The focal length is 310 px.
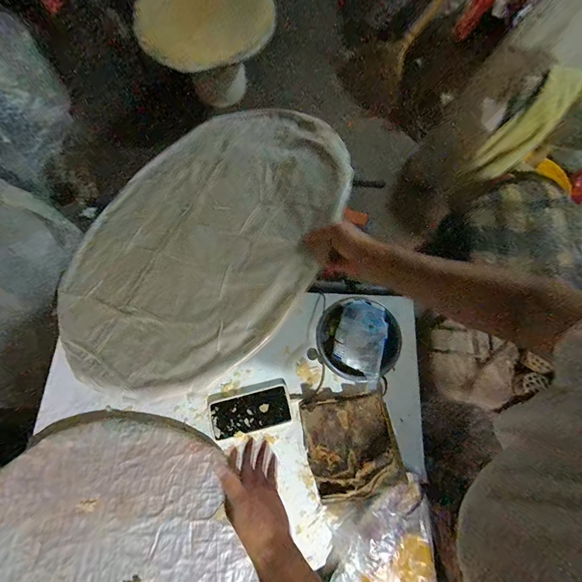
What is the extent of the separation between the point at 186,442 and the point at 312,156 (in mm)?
603

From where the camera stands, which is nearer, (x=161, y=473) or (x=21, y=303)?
(x=161, y=473)

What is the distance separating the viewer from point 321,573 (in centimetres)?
54.4

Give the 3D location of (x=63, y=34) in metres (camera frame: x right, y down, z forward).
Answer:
(-0.937, -1.057, 1.265)

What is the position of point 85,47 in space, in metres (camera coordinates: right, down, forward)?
(-0.888, -1.057, 1.330)

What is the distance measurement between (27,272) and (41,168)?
45.9 centimetres

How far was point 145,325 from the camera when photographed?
546 mm

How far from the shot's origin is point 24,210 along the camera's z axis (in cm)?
123.8

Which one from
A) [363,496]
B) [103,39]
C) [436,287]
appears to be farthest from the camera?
[103,39]

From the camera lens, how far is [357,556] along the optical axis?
0.513 m

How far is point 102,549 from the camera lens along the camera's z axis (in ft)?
1.821

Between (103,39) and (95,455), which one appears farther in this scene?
(103,39)

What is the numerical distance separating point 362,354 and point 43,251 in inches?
53.89

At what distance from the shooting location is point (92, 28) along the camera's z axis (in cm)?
129.4

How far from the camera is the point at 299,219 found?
1.656 feet

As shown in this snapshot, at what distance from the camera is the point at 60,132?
4.355 feet

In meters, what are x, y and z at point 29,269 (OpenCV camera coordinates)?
(-1.034, -0.086, 1.215)

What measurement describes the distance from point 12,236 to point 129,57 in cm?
96.0

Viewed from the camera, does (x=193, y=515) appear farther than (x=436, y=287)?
Yes

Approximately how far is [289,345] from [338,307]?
13.8 cm

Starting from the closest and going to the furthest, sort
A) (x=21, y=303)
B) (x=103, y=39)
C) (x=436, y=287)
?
1. (x=436, y=287)
2. (x=21, y=303)
3. (x=103, y=39)

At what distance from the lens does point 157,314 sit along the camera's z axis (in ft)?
1.794

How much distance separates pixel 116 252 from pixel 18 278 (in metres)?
0.815
